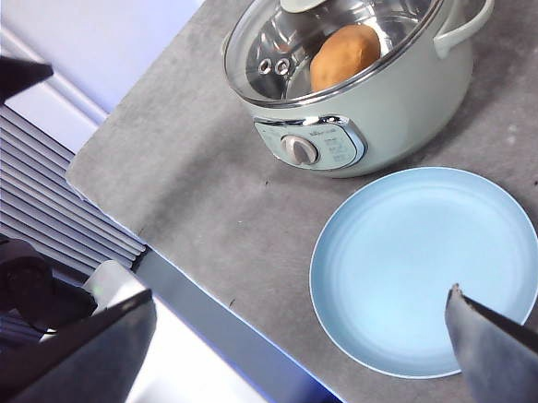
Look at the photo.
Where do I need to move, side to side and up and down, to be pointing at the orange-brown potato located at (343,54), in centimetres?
4.3 right, 7.6 up
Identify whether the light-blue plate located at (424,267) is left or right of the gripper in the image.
right
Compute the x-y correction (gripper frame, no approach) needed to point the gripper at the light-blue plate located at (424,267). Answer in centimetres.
11.3 right, 10.7 down
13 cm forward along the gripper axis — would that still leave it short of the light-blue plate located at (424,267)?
yes
